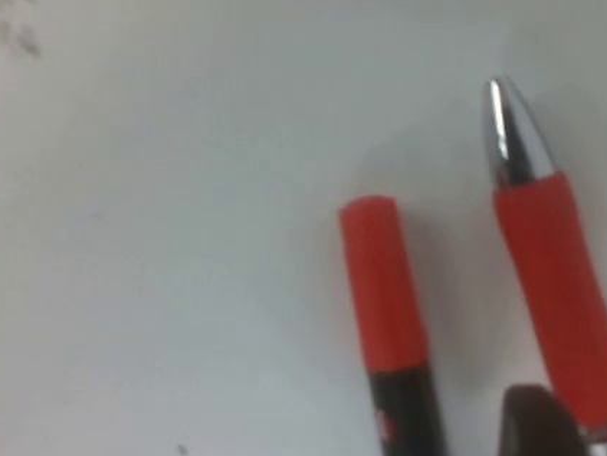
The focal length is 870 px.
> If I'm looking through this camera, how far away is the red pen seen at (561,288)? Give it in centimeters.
Approximately 13.3 centimeters
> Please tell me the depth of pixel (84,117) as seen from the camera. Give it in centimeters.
Approximately 13.6 centimeters
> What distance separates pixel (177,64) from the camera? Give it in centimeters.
Approximately 13.7 centimeters
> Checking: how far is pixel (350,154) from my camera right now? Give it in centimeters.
Approximately 13.9 centimeters
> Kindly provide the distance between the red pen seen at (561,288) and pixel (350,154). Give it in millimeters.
Approximately 39 millimeters
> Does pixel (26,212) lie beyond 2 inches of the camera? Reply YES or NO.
YES
